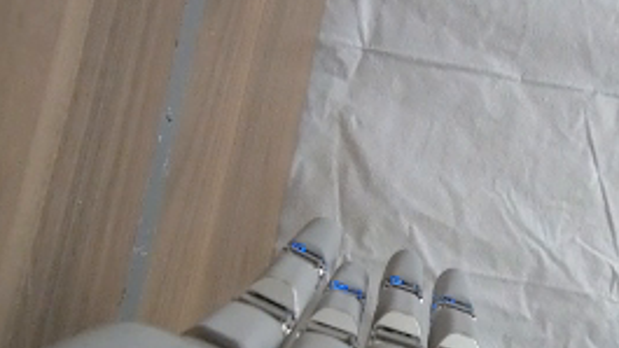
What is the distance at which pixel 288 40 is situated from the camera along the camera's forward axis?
0.483m

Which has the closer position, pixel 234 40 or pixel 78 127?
pixel 78 127

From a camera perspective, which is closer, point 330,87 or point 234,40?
point 234,40

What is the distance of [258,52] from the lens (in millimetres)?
414

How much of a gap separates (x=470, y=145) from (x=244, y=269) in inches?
9.91

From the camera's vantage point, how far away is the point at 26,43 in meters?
0.207

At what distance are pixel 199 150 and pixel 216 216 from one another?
0.056m

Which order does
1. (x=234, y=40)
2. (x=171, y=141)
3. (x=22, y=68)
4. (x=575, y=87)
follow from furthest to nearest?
1. (x=575, y=87)
2. (x=234, y=40)
3. (x=171, y=141)
4. (x=22, y=68)

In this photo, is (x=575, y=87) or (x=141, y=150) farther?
(x=575, y=87)

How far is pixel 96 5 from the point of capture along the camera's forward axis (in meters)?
0.238

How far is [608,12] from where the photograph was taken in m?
0.533

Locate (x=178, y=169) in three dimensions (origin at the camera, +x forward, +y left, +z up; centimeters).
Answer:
(32.3, 6.6, 0.0)

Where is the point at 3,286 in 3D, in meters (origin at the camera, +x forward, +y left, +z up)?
(0.209, 0.097, -0.037)

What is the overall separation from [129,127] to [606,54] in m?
0.479

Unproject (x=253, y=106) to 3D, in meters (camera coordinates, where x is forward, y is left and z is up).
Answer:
(0.423, 0.035, 0.043)

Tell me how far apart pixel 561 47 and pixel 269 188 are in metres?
0.334

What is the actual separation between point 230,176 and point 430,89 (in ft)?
0.826

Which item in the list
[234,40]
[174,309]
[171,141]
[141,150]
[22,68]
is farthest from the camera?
[234,40]

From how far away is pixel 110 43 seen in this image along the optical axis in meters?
0.249

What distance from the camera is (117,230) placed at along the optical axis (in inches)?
10.72

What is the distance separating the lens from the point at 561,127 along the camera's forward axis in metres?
0.520

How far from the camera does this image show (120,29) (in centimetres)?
25.3

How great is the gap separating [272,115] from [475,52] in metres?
0.231
